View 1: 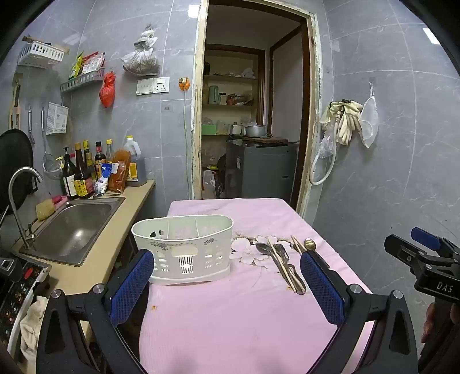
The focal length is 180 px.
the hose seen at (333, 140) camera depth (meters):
0.82
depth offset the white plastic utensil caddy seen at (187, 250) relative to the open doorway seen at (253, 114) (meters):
-1.79
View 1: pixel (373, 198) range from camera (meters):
0.67
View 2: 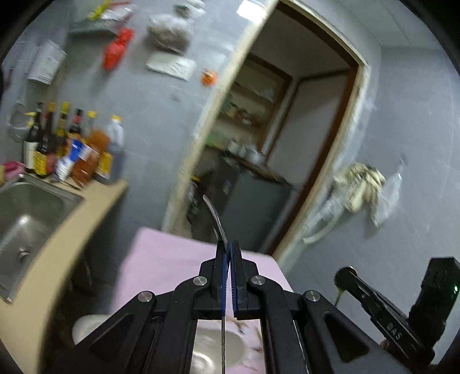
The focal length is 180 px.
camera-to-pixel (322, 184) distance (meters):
0.90
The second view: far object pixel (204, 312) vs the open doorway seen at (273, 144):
open doorway seen at (273, 144)
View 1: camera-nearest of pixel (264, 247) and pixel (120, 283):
pixel (120, 283)
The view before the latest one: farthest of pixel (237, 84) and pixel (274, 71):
pixel (237, 84)
